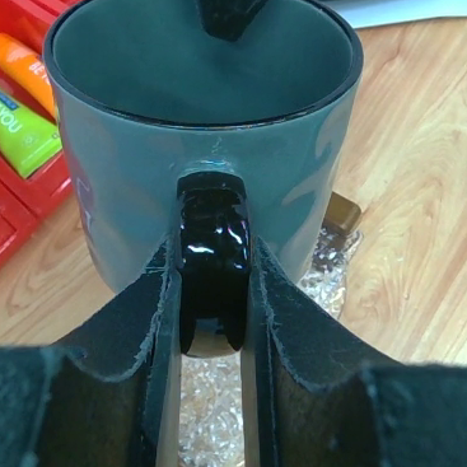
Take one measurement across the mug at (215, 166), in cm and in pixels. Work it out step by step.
True span ~ 7.7 cm
Opposite edges: (61, 131), (330, 193)
Span in the image = sqrt((330 - 61)**2 + (193 - 131)**2) = 276 px
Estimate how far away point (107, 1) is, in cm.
17.6
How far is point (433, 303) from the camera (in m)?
0.376
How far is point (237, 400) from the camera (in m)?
0.351
